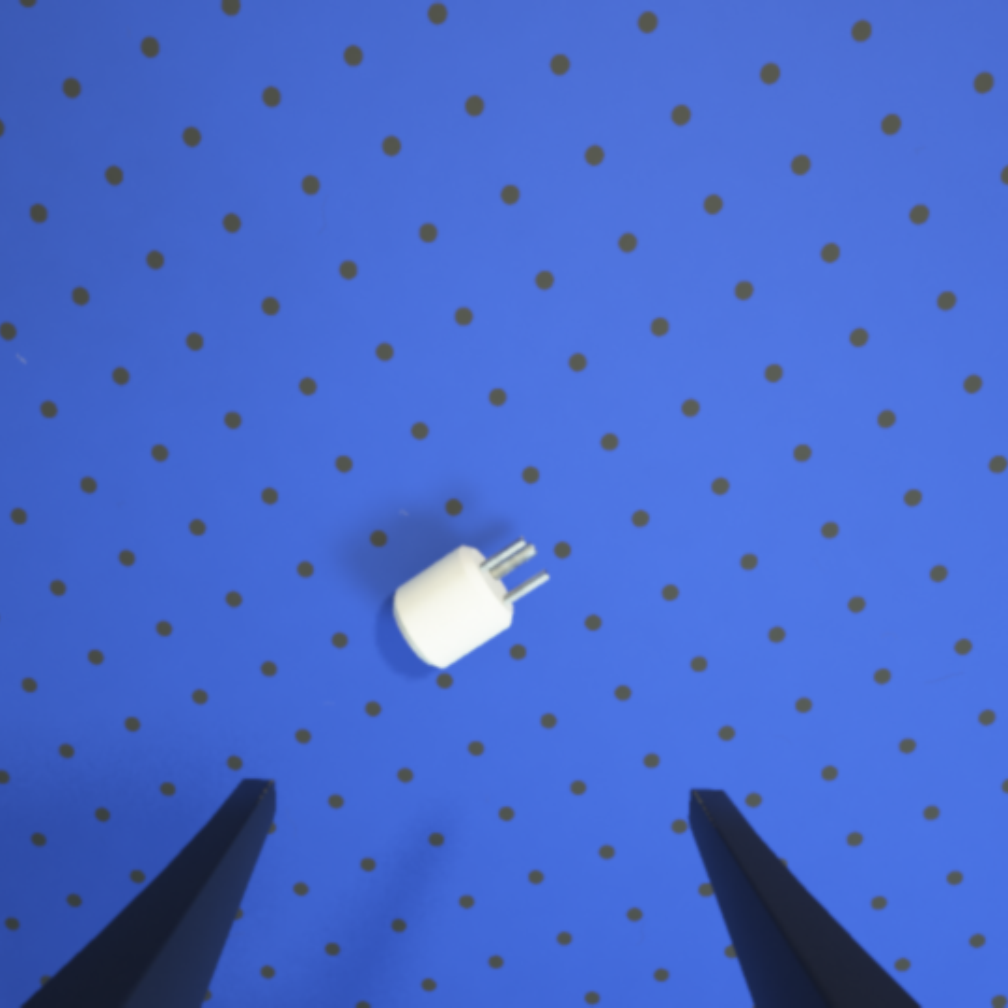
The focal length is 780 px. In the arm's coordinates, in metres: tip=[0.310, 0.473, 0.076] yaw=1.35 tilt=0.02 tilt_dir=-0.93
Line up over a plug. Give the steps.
Plug: at (462, 602)
Going straight down, the gripper lands at: (487, 599)
Error right in the picture ≈ -0.008 m
Error up in the picture ≈ -0.001 m
Picture right, in the arm's axes = (cos(yaw), sin(yaw)) = (cos(1.35), sin(1.35)) = (0.219, 0.976)
Picture up, in the arm's axes = (-sin(yaw), cos(yaw)) = (-0.976, 0.219)
Move = error right · picture right + error up · picture up = -0.008 · (0.219, 0.976) + (-0.001) · (-0.976, 0.219) = (-0.001, -0.008) m
Goal = tip + move = (0.310, 0.473) + (-0.001, -0.008) = (0.309, 0.465) m
Distance to move = √((-0.001)² + (-0.008)²) = 0.008 m
Lined up before moving (within 0.02 m)? 0.008 < 0.02, so yes
